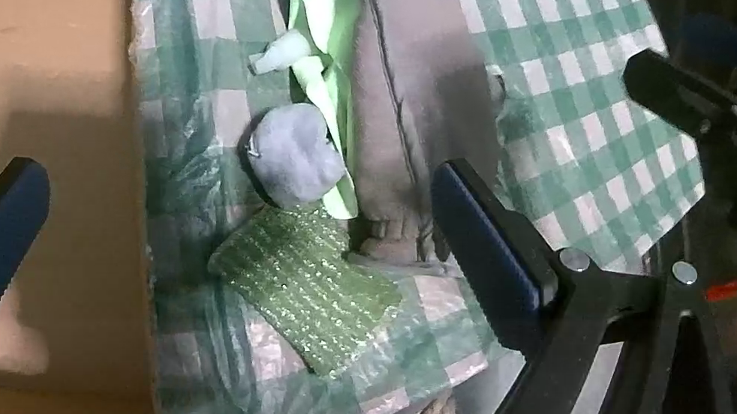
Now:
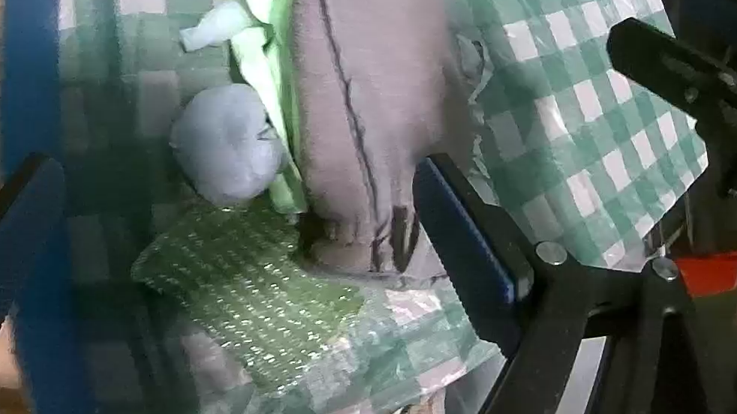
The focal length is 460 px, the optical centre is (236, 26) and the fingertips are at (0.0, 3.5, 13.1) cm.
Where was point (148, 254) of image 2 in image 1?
[223, 248]
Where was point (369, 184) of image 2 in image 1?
[415, 190]
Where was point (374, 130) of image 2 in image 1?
[420, 145]
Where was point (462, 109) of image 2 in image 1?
[489, 133]
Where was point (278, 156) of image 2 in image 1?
[339, 165]
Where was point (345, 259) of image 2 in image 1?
[394, 253]
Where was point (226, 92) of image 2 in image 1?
[295, 109]
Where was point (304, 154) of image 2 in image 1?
[359, 165]
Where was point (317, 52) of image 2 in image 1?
[375, 77]
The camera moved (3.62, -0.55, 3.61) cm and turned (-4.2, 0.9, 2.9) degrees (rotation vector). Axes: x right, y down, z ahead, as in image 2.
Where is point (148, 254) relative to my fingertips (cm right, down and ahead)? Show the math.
Same point in image 1: (223, 248)
Lens distortion: too large to triangulate
Depth ≈ 19.1 cm
Right of the camera ≈ -4.1 cm
Down from the camera ≈ 10.5 cm
Offset = (right, down, depth) − fingertips = (-4.1, 10.5, 19.1) − (0.0, 3.5, 13.1) = (-4.1, 7.0, 6.0) cm
Would closing now pinch that exact spot? no
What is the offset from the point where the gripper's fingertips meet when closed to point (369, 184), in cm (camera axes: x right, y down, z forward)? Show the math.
Same point in image 1: (415, 190)
Lens distortion: too large to triangulate
Depth ≈ 19.4 cm
Right of the camera ≈ 6.0 cm
Down from the camera ≈ 7.2 cm
Offset = (right, down, depth) − fingertips = (6.0, 7.2, 19.4) − (0.0, 3.5, 13.1) = (6.0, 3.7, 6.3) cm
Would closing now pinch that exact spot? no
